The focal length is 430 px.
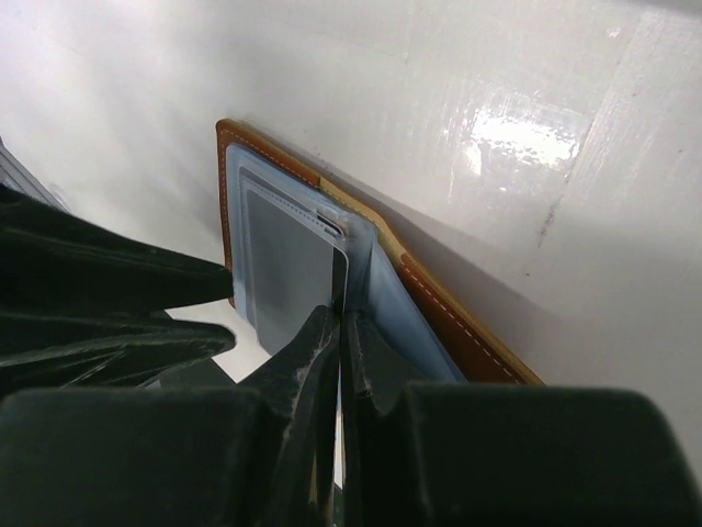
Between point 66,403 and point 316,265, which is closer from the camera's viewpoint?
point 66,403

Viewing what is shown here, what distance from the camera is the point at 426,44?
4.25 inches

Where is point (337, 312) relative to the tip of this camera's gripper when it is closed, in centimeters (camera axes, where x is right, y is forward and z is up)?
(-0.1, -1.6, 0.3)

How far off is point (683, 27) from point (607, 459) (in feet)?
0.268

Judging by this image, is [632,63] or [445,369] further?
[445,369]

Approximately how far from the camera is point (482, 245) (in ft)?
0.389

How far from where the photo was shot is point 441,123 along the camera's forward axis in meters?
0.113

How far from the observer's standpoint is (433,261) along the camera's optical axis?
132mm

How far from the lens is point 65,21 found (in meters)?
0.251

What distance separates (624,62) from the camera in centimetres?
8.2

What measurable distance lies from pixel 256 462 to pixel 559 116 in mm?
93

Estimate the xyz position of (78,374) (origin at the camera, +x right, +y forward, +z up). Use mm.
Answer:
(-96, 151, -41)

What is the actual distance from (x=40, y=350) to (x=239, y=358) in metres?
0.136

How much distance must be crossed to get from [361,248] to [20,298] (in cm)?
12.5

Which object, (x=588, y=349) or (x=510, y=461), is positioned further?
(x=588, y=349)

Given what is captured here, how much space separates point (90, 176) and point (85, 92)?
75 millimetres

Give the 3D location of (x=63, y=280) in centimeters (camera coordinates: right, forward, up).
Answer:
(-10.4, 15.6, -0.7)

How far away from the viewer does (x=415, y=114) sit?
118 mm

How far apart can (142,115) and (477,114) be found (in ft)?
0.632

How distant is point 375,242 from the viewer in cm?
13.0

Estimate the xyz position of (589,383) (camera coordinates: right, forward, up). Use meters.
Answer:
(0.063, 0.112, -0.032)

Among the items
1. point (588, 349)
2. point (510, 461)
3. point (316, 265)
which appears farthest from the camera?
point (316, 265)

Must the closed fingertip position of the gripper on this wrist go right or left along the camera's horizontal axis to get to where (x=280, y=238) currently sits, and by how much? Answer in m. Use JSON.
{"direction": "left", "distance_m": 0.023}

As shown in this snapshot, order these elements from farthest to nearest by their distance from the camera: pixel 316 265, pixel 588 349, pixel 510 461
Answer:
pixel 316 265 > pixel 588 349 > pixel 510 461

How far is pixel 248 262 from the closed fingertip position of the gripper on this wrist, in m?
0.061

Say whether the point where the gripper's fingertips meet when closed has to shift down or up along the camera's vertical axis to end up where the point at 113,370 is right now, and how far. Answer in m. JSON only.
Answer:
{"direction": "down", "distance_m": 0.022}

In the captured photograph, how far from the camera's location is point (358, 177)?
0.460 feet
